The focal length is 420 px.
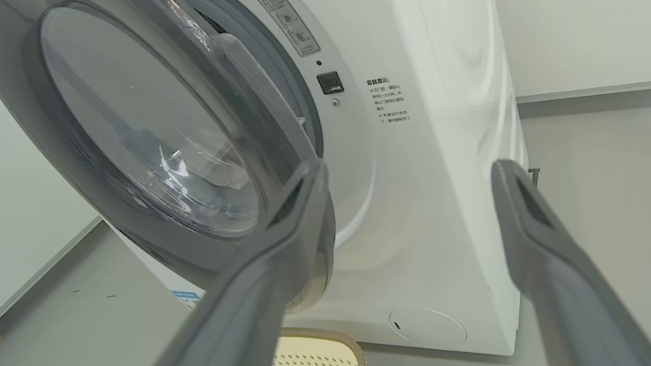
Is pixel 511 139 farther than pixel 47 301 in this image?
No

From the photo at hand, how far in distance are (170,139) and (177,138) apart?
0.010 m

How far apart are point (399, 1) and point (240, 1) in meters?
0.143

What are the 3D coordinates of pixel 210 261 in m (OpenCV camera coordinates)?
(-0.130, 0.089, 0.513)

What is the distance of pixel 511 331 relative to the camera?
532 millimetres

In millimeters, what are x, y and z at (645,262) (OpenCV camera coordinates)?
(476, 122, 560)

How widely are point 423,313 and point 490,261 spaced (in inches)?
4.88

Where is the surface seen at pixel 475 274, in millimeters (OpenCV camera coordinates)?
(166, 102, 452)

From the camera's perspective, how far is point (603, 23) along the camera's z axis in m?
0.723

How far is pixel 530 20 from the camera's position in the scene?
0.775 meters

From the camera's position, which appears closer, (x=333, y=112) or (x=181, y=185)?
(x=333, y=112)

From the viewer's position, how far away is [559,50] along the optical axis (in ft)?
2.587

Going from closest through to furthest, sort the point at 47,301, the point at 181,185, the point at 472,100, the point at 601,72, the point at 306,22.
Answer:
the point at 306,22, the point at 472,100, the point at 181,185, the point at 601,72, the point at 47,301

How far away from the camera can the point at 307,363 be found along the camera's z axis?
1.965 ft

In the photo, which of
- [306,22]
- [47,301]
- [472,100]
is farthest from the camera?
[47,301]

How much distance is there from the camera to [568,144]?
2.751ft

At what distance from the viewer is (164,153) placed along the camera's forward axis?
0.555 meters

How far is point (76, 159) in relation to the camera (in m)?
0.539

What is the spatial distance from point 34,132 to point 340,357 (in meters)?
0.451

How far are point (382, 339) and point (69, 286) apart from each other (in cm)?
97.7

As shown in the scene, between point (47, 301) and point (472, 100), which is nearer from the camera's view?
point (472, 100)

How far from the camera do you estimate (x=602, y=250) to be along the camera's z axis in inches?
23.89

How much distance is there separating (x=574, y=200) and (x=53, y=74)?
31.37 inches
